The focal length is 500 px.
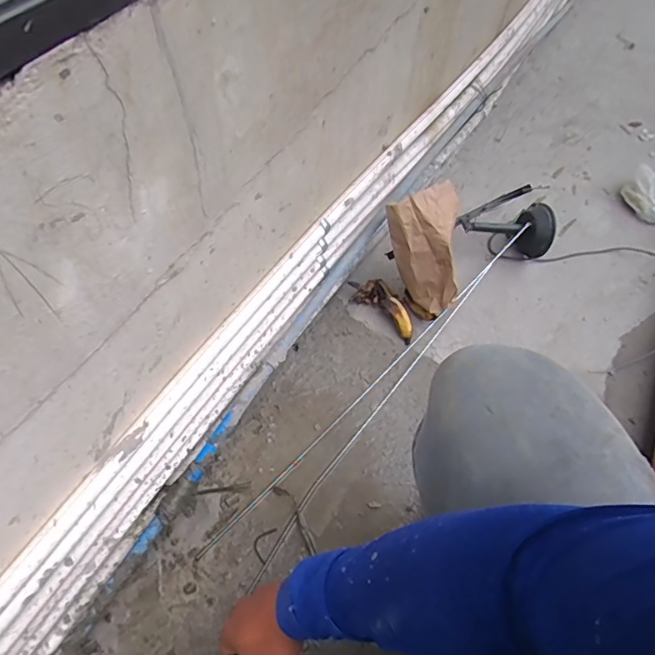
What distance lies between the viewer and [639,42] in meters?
1.377

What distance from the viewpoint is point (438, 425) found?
1.651 ft

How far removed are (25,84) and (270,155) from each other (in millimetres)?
324

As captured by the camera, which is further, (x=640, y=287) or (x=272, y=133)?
(x=640, y=287)

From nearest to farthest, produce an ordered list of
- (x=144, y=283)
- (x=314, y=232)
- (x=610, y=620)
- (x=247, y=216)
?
(x=610, y=620) < (x=144, y=283) < (x=247, y=216) < (x=314, y=232)

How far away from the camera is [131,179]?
42.0cm

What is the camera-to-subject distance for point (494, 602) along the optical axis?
342mm

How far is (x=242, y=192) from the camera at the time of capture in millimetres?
594

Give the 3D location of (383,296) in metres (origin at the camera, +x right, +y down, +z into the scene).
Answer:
(0.117, -0.065, 1.037)

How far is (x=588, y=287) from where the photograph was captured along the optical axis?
3.754ft

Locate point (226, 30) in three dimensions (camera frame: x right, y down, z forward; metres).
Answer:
(-0.086, -0.252, 0.422)

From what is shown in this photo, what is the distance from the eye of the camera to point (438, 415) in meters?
0.507

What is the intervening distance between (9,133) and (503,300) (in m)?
0.988

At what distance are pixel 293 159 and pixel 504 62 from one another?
819mm

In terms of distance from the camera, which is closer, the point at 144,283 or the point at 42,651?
the point at 144,283

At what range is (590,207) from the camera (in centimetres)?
123.8

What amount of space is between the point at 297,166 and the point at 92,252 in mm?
334

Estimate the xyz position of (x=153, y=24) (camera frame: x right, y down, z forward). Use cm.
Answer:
(-12.4, -21.6, 35.5)

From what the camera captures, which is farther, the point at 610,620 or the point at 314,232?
the point at 314,232

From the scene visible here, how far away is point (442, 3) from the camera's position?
79.6 cm

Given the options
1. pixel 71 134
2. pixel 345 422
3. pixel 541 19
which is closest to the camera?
pixel 71 134

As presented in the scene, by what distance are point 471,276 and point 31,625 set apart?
3.138 ft

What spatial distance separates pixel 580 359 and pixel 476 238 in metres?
0.351
